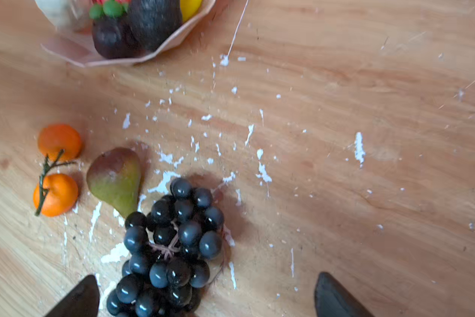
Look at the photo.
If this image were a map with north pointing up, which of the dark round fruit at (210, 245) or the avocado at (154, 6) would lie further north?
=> the avocado
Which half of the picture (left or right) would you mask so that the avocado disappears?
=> left
